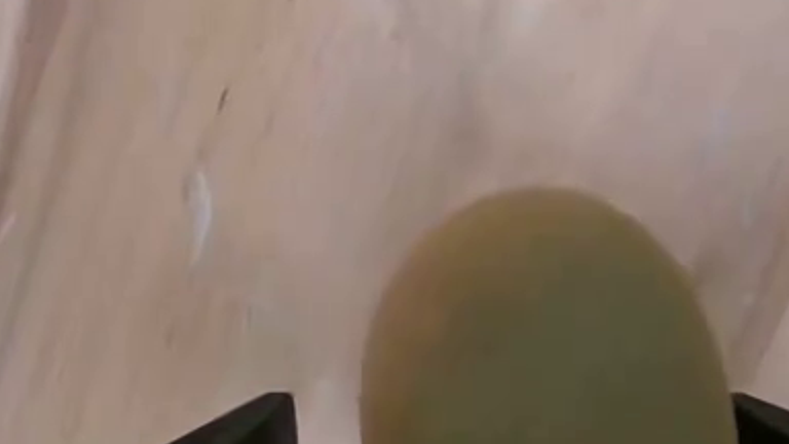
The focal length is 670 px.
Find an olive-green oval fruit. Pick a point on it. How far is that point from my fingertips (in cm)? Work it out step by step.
Where the fingertips would meet: pixel (511, 429), depth ≈ 11.0 cm
Olive-green oval fruit: pixel (547, 430), depth ≈ 8.2 cm
Forward = object depth − fingertip depth = 8.2 − 11.0 = -2.8 cm
Right of the fingertips ≈ 0.2 cm
Down from the fingertips ≈ -0.5 cm
Distance = √(forward² + right² + down²) = √((-2.8)² + 0.2² + (-0.5)²) = 2.9 cm
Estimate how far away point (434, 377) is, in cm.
8.6
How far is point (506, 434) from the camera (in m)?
0.083
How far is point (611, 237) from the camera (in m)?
0.091
